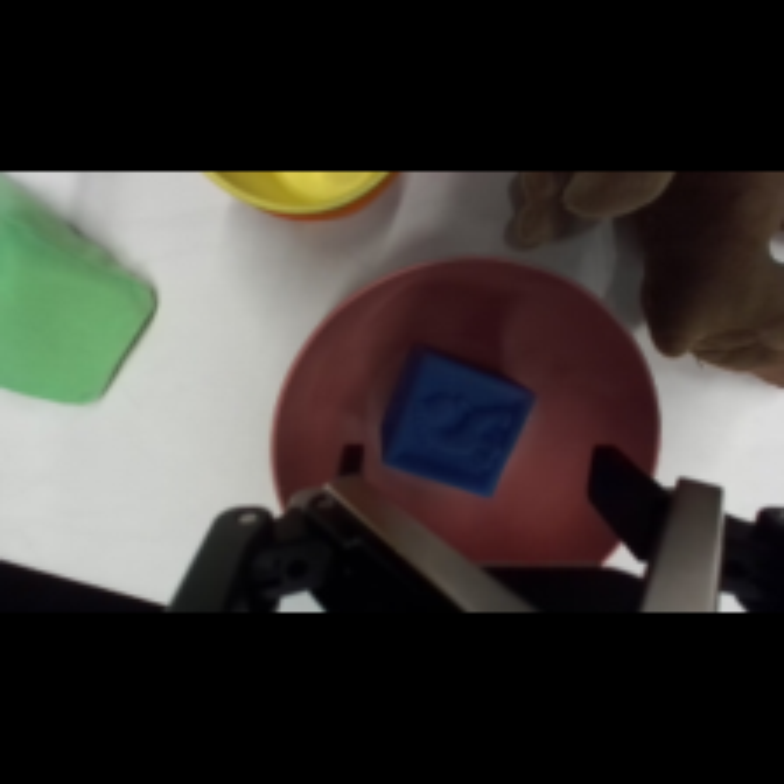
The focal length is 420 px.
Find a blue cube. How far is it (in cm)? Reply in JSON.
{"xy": [456, 421], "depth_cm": 21.2}
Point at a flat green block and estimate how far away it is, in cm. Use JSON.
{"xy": [68, 320], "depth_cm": 20.2}
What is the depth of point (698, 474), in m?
0.263
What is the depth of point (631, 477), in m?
0.122
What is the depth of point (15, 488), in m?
0.252
